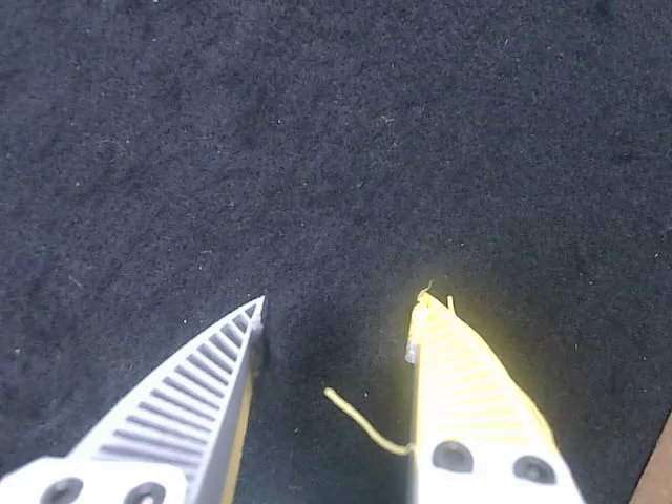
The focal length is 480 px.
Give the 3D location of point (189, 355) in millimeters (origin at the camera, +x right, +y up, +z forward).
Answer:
(-27, -22, 97)

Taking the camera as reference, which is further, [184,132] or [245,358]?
[184,132]

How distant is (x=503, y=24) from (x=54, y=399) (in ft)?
0.66

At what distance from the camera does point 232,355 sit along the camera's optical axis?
100 mm

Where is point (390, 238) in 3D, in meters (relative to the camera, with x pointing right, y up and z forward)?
(0.022, 0.002, 0.161)

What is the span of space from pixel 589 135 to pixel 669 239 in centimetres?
4.7

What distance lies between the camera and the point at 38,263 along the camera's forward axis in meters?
0.15

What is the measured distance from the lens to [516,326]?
6.30 inches

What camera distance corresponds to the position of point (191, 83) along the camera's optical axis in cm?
16.4

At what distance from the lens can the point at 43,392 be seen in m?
0.14

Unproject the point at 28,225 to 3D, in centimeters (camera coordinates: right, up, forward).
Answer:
(-9.2, 0.6, 14.9)

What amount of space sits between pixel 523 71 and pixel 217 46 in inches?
4.43

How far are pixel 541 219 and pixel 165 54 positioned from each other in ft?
0.47

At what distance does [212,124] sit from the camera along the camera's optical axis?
6.38 inches

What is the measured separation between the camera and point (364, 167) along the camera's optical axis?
0.541 ft

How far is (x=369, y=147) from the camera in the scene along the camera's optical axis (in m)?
0.17

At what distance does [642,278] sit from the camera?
0.17 metres

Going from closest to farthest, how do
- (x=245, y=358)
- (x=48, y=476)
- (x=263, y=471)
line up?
(x=48, y=476) < (x=245, y=358) < (x=263, y=471)

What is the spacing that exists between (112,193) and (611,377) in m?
0.17

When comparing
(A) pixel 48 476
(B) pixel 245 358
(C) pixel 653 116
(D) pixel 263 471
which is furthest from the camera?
(C) pixel 653 116

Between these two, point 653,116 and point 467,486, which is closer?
point 467,486

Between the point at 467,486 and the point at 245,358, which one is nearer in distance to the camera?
the point at 467,486

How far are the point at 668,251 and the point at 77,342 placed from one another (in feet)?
0.66
